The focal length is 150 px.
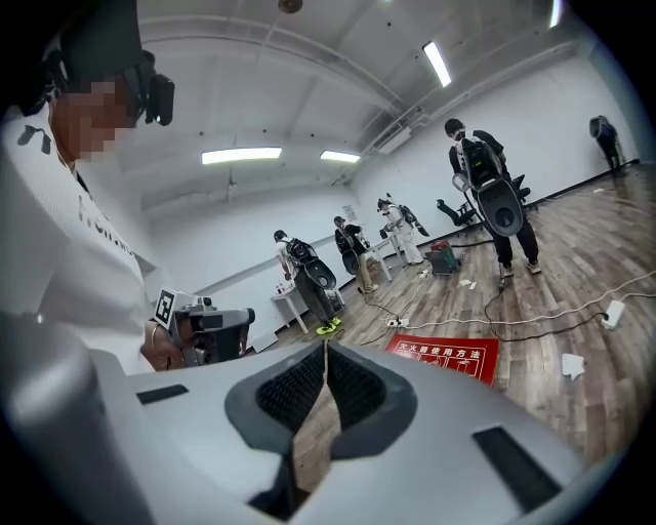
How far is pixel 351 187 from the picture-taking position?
5.07m

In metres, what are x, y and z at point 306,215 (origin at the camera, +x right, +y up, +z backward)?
(-0.531, 1.311, -3.890)

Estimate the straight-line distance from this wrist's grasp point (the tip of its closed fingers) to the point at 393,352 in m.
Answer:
0.49

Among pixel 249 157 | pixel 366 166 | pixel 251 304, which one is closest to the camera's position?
pixel 249 157

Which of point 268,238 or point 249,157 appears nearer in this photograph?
point 249,157

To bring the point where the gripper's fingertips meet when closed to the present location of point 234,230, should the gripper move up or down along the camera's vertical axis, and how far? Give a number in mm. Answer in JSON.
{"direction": "up", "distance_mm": 795}

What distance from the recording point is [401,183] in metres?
3.79

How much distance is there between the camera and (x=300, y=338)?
2.31 meters

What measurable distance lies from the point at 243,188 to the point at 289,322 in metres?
3.11

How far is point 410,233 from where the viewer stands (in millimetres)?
2785

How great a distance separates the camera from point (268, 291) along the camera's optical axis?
3071mm

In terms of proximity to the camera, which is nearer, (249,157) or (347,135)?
(249,157)

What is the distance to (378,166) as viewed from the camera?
403.9cm

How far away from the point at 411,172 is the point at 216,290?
532.2cm

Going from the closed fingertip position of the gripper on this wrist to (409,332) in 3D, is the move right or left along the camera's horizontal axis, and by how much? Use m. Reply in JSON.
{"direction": "right", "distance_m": 0.756}

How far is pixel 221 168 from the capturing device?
225.7 cm

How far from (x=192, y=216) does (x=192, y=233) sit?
1.169ft

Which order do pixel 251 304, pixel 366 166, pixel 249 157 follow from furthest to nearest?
pixel 366 166 > pixel 251 304 > pixel 249 157

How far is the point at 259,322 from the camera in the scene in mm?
2852

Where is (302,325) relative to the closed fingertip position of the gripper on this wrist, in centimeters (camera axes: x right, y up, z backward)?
(-39.0, -91.4, -228.9)

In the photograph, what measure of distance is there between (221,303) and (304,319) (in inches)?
66.36

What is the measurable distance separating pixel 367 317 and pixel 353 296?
3.712ft

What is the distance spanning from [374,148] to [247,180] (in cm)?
316.0

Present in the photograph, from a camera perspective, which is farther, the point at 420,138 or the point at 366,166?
the point at 366,166

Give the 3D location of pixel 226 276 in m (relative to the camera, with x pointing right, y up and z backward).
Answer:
(-1.940, -0.197, -2.643)

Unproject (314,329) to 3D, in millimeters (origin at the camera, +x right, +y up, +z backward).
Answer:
(-217, -1049, -2430)

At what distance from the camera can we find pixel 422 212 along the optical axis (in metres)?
3.68
